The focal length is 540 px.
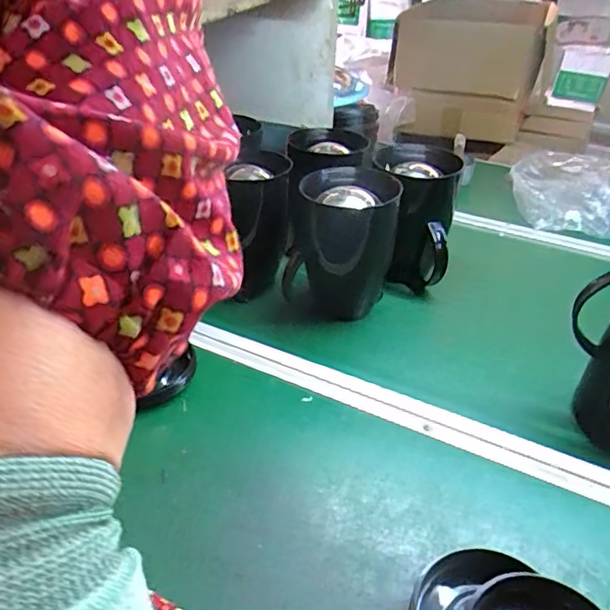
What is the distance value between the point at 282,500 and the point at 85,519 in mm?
429

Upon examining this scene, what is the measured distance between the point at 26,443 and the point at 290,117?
1107 mm

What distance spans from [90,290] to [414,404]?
53.7 centimetres

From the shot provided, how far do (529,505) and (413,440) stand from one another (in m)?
0.129

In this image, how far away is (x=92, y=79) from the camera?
17.1 cm

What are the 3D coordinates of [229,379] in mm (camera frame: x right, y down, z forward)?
(-92, 91, 659)

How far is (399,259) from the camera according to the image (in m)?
0.829

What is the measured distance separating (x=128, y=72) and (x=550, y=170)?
1.200m

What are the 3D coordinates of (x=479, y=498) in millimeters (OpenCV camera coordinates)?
(171, 190, 532)

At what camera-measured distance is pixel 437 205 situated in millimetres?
752

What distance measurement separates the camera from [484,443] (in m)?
0.586

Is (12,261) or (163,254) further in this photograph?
(163,254)

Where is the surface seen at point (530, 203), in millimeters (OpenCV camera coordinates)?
(468, -210, 1127)

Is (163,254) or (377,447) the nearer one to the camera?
(163,254)

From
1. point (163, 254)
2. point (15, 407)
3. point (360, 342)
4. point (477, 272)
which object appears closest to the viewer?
point (15, 407)

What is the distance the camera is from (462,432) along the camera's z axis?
1.964ft

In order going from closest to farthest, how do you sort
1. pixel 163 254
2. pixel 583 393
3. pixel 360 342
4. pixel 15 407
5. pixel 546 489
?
pixel 15 407, pixel 163 254, pixel 546 489, pixel 583 393, pixel 360 342

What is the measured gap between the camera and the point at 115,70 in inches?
6.95

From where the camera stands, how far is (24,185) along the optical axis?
123 mm

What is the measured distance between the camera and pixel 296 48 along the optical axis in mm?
1011

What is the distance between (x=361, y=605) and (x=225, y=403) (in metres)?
0.266

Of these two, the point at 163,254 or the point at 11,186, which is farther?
the point at 163,254

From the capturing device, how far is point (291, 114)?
1126mm
